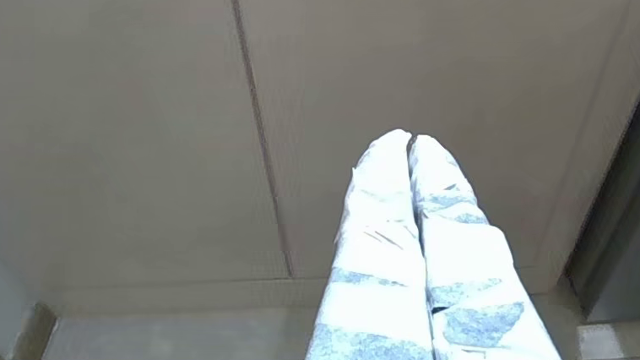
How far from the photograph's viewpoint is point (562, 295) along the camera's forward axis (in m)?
1.141

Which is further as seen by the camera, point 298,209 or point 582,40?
point 298,209

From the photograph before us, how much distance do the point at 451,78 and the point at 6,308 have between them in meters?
0.889

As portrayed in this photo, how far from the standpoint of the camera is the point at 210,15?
26.44 inches

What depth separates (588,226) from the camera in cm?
101.8

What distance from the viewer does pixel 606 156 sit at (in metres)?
0.860

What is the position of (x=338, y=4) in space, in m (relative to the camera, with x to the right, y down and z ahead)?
(0.022, -0.207, 0.660)

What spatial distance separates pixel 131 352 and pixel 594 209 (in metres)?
0.937

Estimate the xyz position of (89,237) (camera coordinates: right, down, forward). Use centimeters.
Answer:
(-39.3, 9.7, 98.7)

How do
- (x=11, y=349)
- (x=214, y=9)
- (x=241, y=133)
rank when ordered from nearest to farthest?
(x=214, y=9) < (x=241, y=133) < (x=11, y=349)

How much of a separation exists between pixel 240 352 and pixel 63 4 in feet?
2.401

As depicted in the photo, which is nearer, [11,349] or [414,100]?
[414,100]

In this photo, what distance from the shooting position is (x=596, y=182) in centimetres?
90.4

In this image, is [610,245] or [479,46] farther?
[610,245]

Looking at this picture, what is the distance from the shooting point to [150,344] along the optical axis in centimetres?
115.6

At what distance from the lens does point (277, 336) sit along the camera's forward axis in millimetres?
1146

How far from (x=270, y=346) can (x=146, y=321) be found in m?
0.270

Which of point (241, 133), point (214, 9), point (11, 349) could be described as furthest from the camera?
point (11, 349)

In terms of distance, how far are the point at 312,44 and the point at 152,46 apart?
0.644 ft

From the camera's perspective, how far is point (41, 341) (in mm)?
1149

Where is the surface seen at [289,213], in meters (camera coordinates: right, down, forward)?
(-0.051, 0.056, 0.958)

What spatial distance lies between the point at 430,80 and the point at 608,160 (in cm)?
35.1

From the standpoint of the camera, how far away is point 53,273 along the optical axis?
3.507 feet
